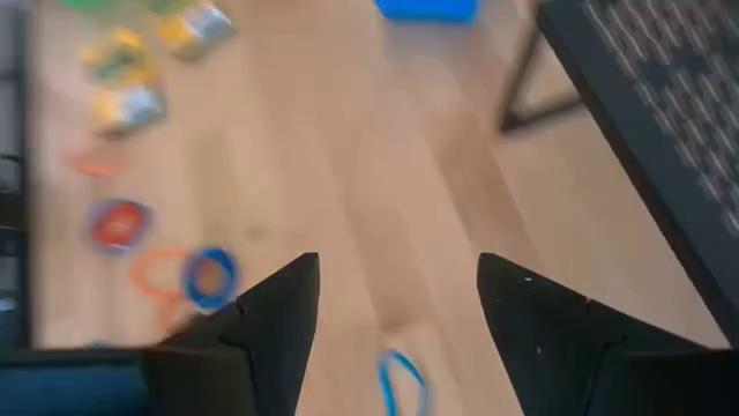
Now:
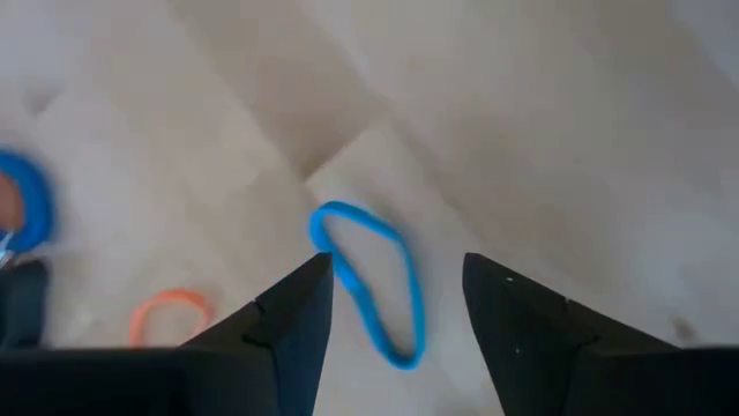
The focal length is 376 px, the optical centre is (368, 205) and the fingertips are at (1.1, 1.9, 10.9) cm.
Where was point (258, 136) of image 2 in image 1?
[365, 300]
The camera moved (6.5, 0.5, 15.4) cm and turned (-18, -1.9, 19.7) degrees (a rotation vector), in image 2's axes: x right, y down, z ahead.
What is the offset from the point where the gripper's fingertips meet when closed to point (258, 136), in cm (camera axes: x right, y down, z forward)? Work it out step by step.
In image 1: (365, 300)
Lens distortion: small
With the camera's turn undone = (365, 300) rotated by (18, 1.9, -19.7) degrees = (389, 176)
Parallax in x = 389 - 258 = 131 px
Pixels from centre = 389 - 368 = 21 px
Depth = (focal length * move right - pixels from centre * move ahead) / parallax = (376 * 6.5 - 21 * 15.4) / 131 = (2444 - 323.4) / 131 = 2120.6 / 131 = 16.2 cm
Right of the camera = (x - centre x) * depth / focal length = (258 - 368) * 16.2 / 376 = -4.7 cm
Down from the camera = (y - centre y) * depth / focal length = (136 - 205) * 16.2 / 376 = -3.0 cm
From the fingertips = (right, down, depth) - fingertips = (-4.7, -3.0, 16.2) - (1.1, 1.9, 10.9) = (-5.8, -4.9, 5.3) cm
Between the fingers? no
